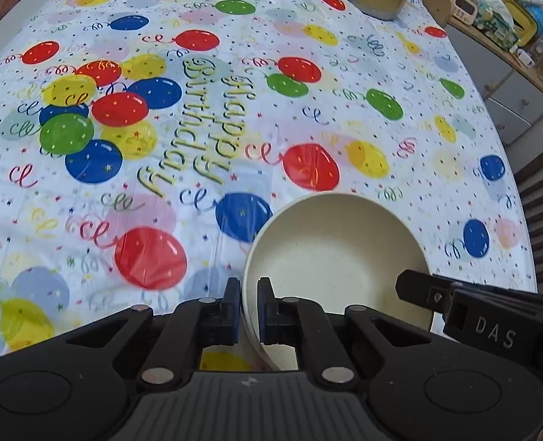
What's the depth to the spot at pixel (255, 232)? Roughly 22.2 centimeters from the viewpoint.
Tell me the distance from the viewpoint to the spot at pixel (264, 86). It's 27.9 centimeters away.
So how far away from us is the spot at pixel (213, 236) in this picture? I'd estimate 21.3 centimeters.
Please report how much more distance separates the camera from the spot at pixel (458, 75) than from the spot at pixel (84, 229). The spot at pixel (458, 75) sits 21.0 centimeters further back.
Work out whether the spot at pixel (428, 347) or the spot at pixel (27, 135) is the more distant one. The spot at pixel (27, 135) is the more distant one.
